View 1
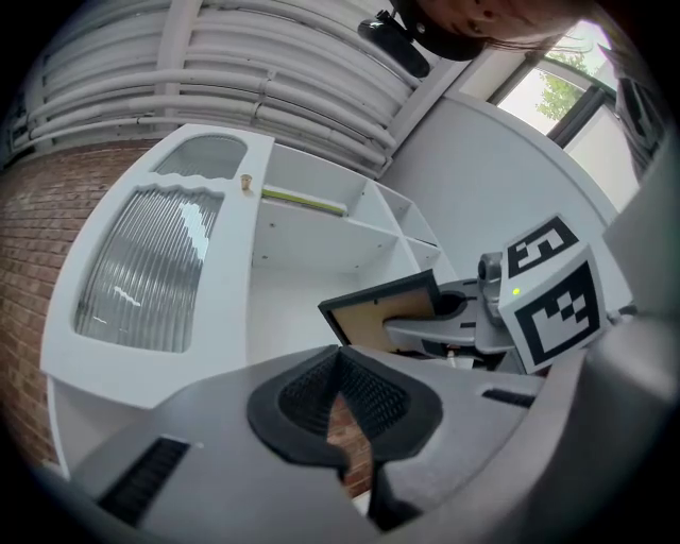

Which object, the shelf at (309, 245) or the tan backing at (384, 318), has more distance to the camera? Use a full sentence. Ranking the shelf at (309, 245) and the tan backing at (384, 318) by depth, the farther comes out as the shelf.
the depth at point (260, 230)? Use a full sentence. The estimated depth of point (260, 230) from the camera is 12.7 inches.
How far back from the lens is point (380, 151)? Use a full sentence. In this image, the depth of point (380, 151) is roughly 43.4 inches.
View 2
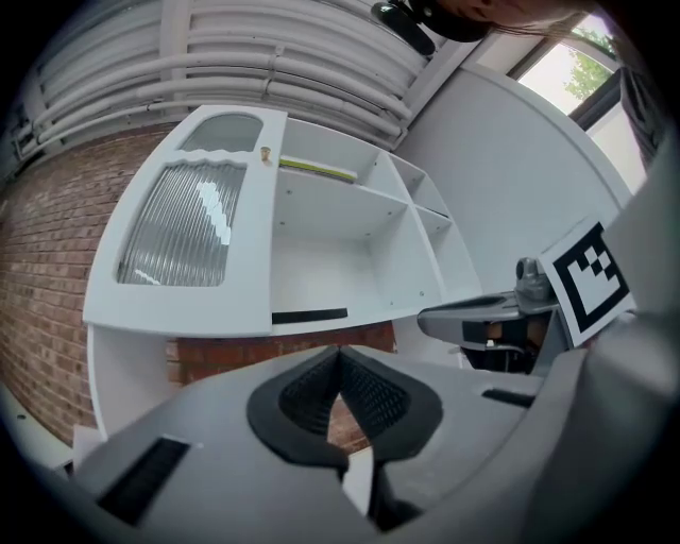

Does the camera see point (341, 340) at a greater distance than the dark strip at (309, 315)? yes
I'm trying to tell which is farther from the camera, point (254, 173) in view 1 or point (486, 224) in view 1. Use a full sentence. Between point (254, 173) in view 1 and point (486, 224) in view 1, the object deeper in the scene is point (486, 224) in view 1.
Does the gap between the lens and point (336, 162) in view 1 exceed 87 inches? no
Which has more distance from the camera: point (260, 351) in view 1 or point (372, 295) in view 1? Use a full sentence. For point (372, 295) in view 1 versus point (260, 351) in view 1, the deeper object is point (260, 351) in view 1.
